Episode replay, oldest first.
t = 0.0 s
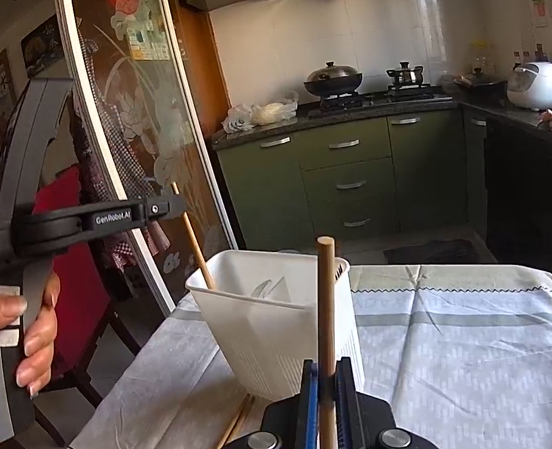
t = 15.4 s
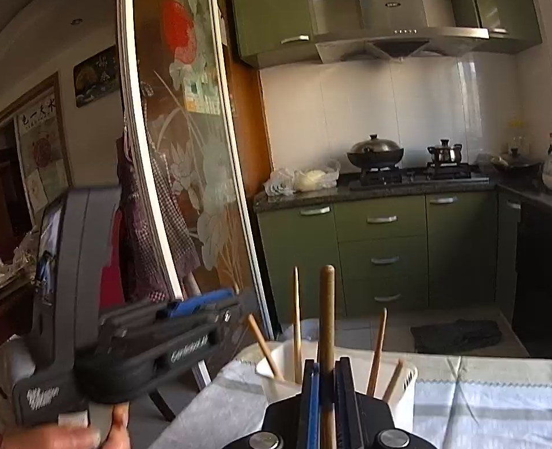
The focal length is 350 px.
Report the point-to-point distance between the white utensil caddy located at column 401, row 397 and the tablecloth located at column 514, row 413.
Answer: around 10.0 in
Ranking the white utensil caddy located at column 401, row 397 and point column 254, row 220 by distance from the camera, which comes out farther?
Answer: point column 254, row 220
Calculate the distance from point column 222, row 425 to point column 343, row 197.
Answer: around 57.1 in
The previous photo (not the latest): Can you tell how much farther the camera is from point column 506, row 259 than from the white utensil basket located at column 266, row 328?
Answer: around 41.9 in
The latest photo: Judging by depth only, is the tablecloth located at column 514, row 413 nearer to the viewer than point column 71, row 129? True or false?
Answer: true
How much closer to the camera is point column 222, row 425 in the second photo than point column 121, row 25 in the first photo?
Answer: 24.4 in
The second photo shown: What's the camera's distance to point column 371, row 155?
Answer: around 72.7 in
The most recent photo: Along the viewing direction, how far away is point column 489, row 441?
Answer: around 12.0 in
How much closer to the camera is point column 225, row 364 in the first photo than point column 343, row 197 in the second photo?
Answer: 52.7 in
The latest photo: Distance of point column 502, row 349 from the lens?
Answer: around 54.8 in
